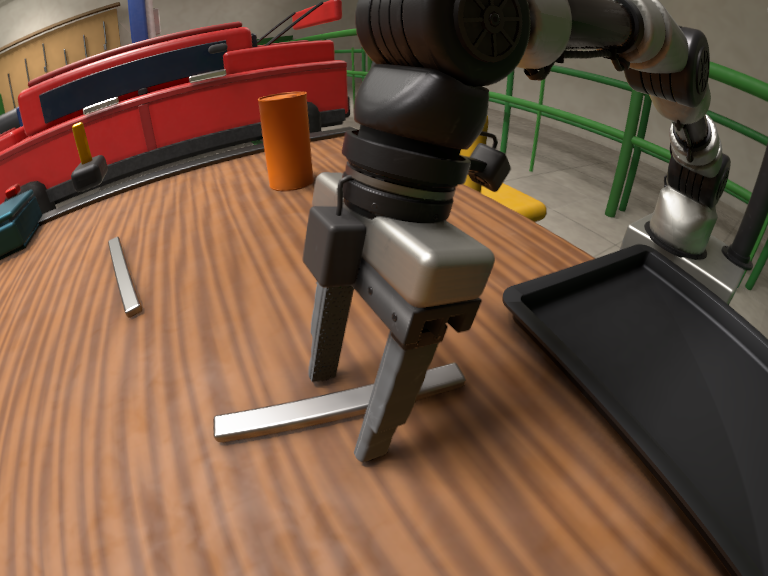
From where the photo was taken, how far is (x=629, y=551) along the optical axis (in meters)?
0.18

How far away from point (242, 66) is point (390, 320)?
3.86 metres

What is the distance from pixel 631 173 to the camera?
2.47m

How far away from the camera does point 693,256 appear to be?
54.8cm

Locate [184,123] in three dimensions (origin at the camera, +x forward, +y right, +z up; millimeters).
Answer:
(2917, -1891, 1559)

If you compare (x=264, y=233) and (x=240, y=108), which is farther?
(x=240, y=108)

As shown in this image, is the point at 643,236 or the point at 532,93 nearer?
the point at 643,236

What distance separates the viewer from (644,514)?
19.9cm

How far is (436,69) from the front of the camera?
14.6cm

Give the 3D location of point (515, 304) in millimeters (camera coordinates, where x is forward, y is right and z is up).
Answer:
(359, 133, -17)

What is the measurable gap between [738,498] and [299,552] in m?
0.37

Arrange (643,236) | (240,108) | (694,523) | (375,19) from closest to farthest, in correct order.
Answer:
(375,19)
(694,523)
(643,236)
(240,108)

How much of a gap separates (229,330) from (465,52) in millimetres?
345

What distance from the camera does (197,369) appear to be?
328mm

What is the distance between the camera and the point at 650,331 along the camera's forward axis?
354 mm

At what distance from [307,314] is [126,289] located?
0.27 metres

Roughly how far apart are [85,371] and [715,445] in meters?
0.66

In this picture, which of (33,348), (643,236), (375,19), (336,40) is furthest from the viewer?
(336,40)

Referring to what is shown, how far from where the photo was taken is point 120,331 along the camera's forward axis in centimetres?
36.7

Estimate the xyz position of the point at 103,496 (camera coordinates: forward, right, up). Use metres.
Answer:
(0.209, -0.232, -0.172)

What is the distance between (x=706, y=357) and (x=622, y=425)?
206 mm

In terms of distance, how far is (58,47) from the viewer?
4.93 m

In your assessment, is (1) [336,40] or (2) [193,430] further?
(1) [336,40]
